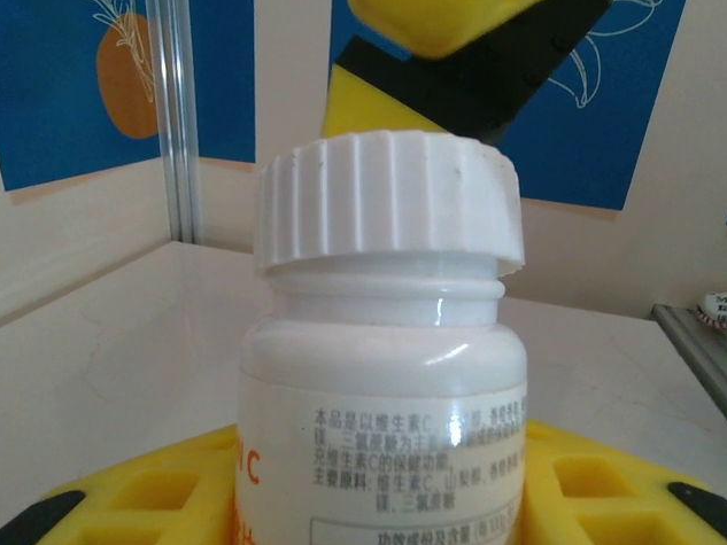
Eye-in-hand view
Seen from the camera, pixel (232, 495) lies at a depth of 0.064 m.
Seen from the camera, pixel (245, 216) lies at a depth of 0.730 m.
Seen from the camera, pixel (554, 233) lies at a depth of 0.622 m.
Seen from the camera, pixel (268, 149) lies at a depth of 0.683 m.
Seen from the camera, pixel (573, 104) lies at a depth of 0.562 m.
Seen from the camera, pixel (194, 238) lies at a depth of 0.753 m.
